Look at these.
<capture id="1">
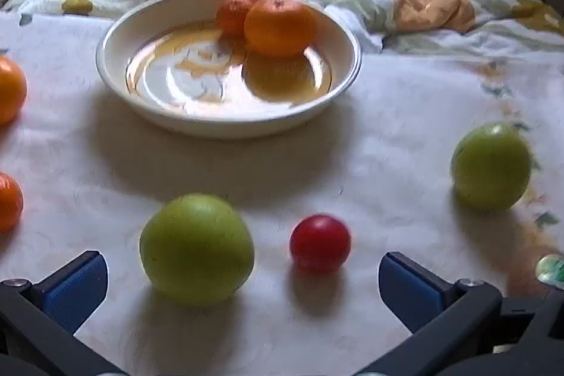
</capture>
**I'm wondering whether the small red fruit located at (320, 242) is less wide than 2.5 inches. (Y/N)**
Y

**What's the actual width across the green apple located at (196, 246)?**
Looks like 2 inches.

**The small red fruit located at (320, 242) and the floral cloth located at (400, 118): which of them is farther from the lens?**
The floral cloth is more distant.

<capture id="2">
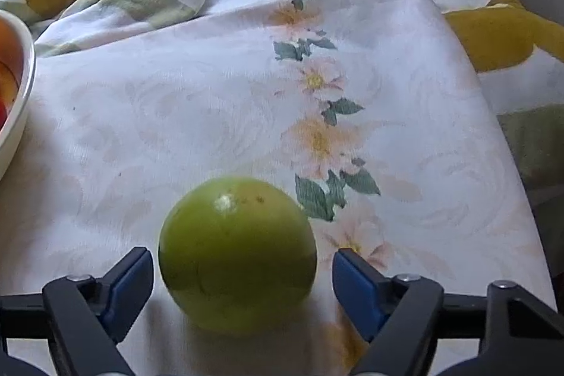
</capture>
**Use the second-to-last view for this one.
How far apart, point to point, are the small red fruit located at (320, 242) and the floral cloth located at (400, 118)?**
Looks like 6 inches.

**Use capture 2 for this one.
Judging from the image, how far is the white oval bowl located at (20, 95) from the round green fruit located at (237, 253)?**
Straight line: 5 inches.

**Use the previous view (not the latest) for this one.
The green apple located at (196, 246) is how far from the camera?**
7 inches, roughly.

